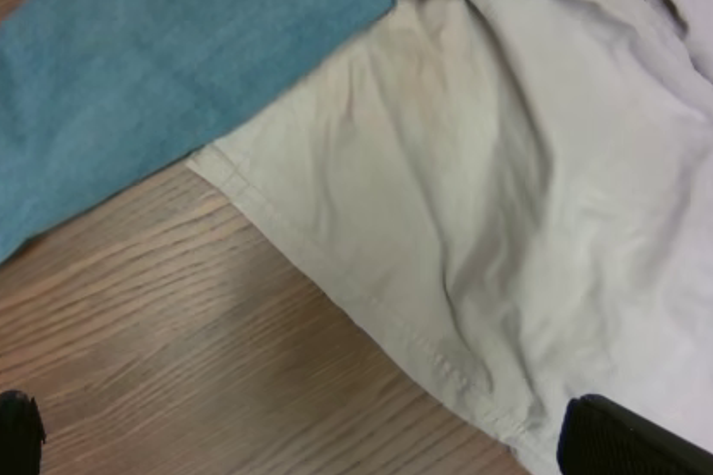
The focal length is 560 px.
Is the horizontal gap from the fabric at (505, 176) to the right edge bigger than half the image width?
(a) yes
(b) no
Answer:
(b)
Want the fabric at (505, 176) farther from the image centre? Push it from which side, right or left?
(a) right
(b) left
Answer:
(b)
